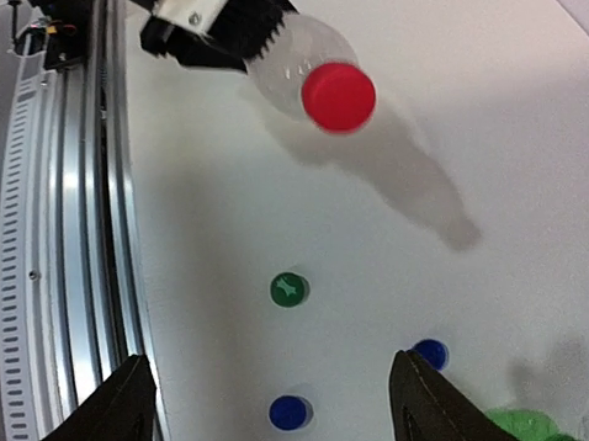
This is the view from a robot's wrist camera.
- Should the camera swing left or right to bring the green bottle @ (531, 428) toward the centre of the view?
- right
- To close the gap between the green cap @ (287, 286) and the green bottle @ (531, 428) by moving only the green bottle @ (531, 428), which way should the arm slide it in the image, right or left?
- left
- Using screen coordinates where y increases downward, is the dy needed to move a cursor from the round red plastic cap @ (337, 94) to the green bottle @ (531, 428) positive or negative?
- positive
